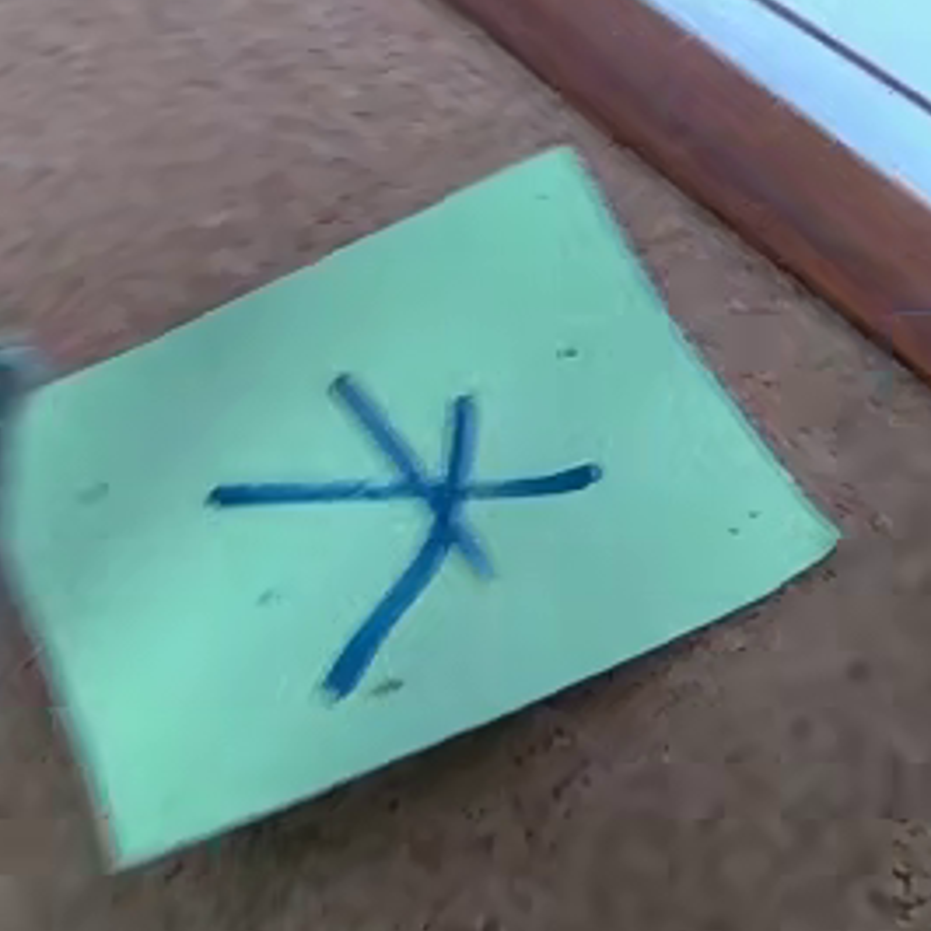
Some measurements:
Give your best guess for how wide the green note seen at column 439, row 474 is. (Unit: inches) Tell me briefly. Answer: The width across the green note seen at column 439, row 474 works out to 2.7 inches.
